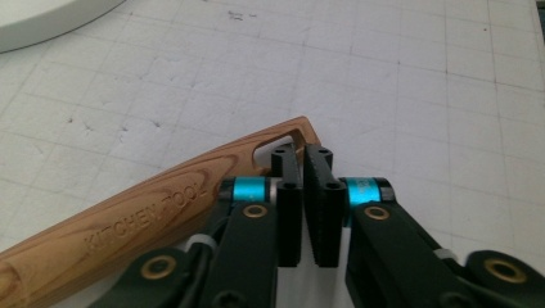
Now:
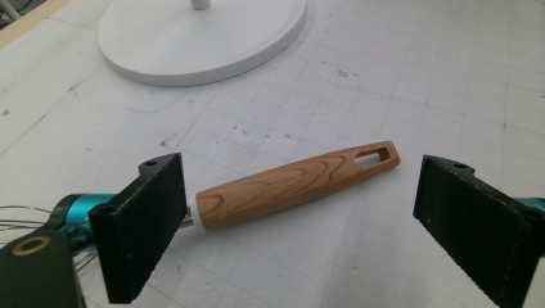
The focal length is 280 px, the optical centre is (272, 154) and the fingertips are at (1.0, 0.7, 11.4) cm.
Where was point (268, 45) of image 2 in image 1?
out of view
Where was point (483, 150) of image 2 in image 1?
[425, 112]
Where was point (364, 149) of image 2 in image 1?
[266, 137]
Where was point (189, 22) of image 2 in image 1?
out of view
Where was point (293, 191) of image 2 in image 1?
[154, 230]
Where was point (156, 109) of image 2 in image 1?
out of view
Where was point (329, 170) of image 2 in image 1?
[212, 182]
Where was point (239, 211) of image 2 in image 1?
[57, 286]
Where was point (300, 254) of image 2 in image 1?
out of view
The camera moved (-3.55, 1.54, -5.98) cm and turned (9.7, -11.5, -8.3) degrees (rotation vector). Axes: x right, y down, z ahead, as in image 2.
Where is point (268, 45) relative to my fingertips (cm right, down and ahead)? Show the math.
Same point in image 1: out of view, so can't triangulate
Estimated depth ≈ 23.1 cm
Right of the camera = (x - centre x) × depth / focal length = (268 - 272) × 23.1 / 280 = -0.3 cm
Down from the camera = (y - centre y) × depth / focal length = (45 - 154) × 23.1 / 280 = -9.0 cm
Offset = (right, down, depth) - fingertips = (-0.3, -9.0, 23.1) - (1.0, 0.7, 11.4) = (-1.3, -9.7, 11.7) cm
Between the fingers? no
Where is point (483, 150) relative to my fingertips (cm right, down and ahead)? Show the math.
Same point in image 1: (425, 112)
Lens distortion: small
Without the rotation = (425, 112) rotated by (-9.7, 11.5, 8.3) degrees = (509, 187)
Disparity in y = 187 - 150 = 37 px
Pixels from centre = 187 - 154 = 33 px
Depth = (focal length × move down - pixels from centre × move ahead) / disparity = (280 × 1.54 - 33 × (-5.98)) / 37 = (431.2 - (-197.34)) / 37 = 628.54 / 37 = 17.0 cm
Right of the camera ≈ 13.0 cm
Down from the camera ≈ -0.2 cm
Offset = (right, down, depth) - fingertips = (13.0, -0.2, 17.0) - (1.0, 0.7, 11.4) = (12.0, -0.9, 5.6) cm
Between the fingers? no
